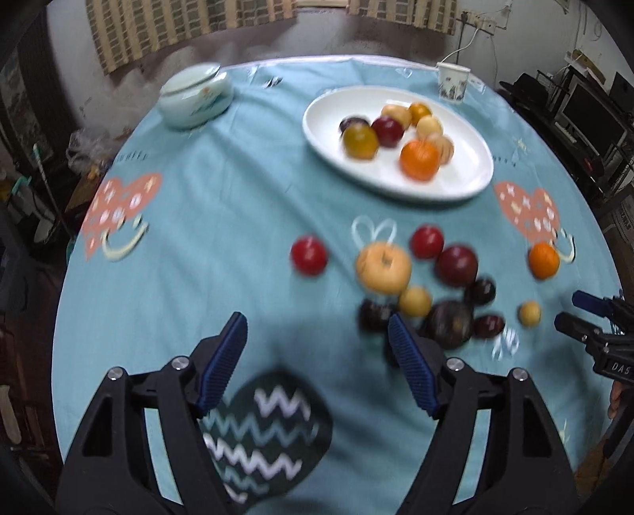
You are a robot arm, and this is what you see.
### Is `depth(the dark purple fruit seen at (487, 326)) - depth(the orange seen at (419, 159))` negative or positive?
Negative.

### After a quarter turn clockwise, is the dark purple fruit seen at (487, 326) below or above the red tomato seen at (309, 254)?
Below.

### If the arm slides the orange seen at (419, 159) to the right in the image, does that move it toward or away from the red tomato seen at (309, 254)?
Away from.

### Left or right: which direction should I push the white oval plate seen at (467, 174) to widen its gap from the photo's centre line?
Right.

